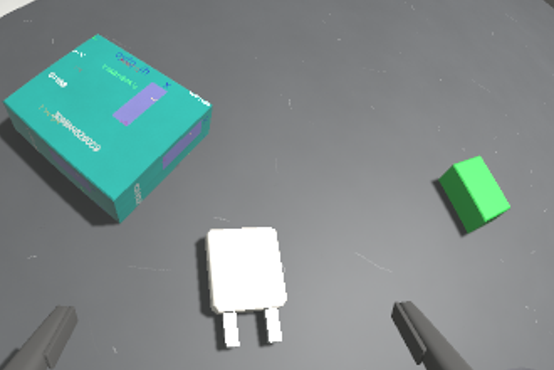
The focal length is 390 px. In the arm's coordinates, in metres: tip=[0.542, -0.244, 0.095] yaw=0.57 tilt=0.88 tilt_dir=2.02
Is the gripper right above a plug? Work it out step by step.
Plug: at (245, 278)
Spot straight below the gripper: (211, 347)
Error right in the picture ~ 0.017 m
Error up in the picture ~ 0.034 m
Picture right, in the arm's axes = (cos(yaw), sin(yaw)) = (cos(0.57), sin(0.57)) = (0.842, 0.540)
Picture up, in the arm's axes = (-sin(yaw), cos(yaw)) = (-0.540, 0.842)
Move = error right * picture right + error up * picture up = 0.017 * (0.842, 0.540) + 0.034 * (-0.540, 0.842) = (-0.004, 0.038) m
Goal = tip + move = (0.542, -0.244) + (-0.004, 0.038) = (0.538, -0.206) m
Distance to move = sqrt((-0.004)**2 + 0.038**2) = 0.038 m
Lined up (within 0.02 m)? 0.038 >= 0.02, so no
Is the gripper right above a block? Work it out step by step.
Block: at (474, 194)
Spot straight below the gripper: (211, 347)
Error right in the picture ~ 0.179 m
Error up in the picture ~ 0.084 m
Picture right, in the arm's axes = (cos(yaw), sin(yaw)) = (cos(0.57), sin(0.57)) = (0.842, 0.540)
Picture up, in the arm's axes = (-sin(yaw), cos(yaw)) = (-0.540, 0.842)
Move = error right * picture right + error up * picture up = 0.179 * (0.842, 0.540) + 0.084 * (-0.540, 0.842) = (0.105, 0.167) m
Goal = tip + move = (0.542, -0.244) + (0.105, 0.167) = (0.647, -0.077) m
Distance to move = sqrt(0.105**2 + 0.167**2) = 0.197 m
Lined up (within 0.02 m)? 0.197 >= 0.02, so no
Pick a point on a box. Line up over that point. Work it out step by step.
Box: at (109, 123)
Spot straight below the gripper: (211, 347)
Error right in the picture ~ -0.062 m
Error up in the picture ~ 0.115 m
Picture right, in the arm's axes = (cos(yaw), sin(yaw)) = (cos(0.57), sin(0.57)) = (0.842, 0.540)
Picture up, in the arm's axes = (-sin(yaw), cos(yaw)) = (-0.540, 0.842)
Move = error right * picture right + error up * picture up = -0.062 * (0.842, 0.540) + 0.115 * (-0.540, 0.842) = (-0.114, 0.063) m
Goal = tip + move = (0.542, -0.244) + (-0.114, 0.063) = (0.428, -0.181) m
Distance to move = sqrt((-0.114)**2 + 0.063**2) = 0.130 m
Lined up before the move (within 0.02 m)? 0.130 >= 0.02, so no
